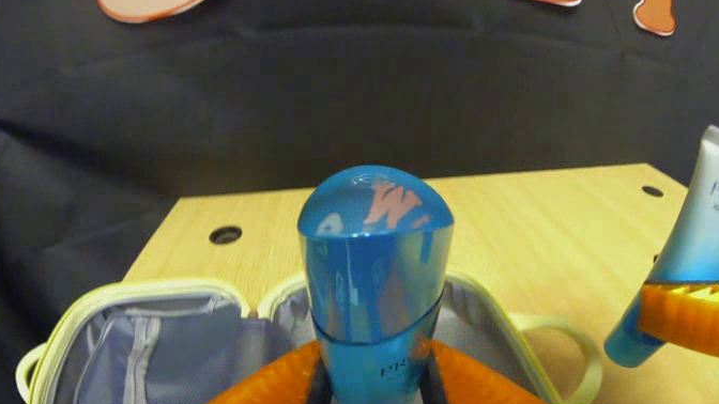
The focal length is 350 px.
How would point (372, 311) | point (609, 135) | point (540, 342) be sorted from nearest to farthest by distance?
point (372, 311), point (540, 342), point (609, 135)

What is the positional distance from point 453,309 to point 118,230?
670mm

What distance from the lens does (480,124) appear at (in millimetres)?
574

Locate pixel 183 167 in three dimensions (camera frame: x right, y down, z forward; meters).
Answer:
(-0.325, -0.070, 0.569)

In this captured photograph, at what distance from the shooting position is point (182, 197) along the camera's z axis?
612 mm

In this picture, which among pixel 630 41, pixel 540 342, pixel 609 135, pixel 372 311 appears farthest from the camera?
pixel 609 135

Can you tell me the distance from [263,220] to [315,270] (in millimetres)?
496

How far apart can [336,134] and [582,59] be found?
0.491 m

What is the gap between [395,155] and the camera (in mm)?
598

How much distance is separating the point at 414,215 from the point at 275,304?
0.263 m

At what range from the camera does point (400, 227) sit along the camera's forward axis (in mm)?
80

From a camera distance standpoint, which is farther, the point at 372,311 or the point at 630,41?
the point at 630,41

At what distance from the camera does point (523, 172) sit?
66.0 centimetres

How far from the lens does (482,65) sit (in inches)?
19.54

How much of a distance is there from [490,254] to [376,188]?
1.373 feet

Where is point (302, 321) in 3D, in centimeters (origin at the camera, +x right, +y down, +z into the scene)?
(-6.1, 14.1, 33.4)

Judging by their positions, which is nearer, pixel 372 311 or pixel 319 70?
pixel 372 311

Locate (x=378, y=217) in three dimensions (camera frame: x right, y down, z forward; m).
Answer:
(0.004, 0.004, 0.081)

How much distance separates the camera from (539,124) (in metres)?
0.582

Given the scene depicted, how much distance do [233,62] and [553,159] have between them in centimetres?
64.9

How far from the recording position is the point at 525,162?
2.107 feet

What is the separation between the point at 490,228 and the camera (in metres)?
0.511

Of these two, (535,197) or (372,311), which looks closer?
(372,311)
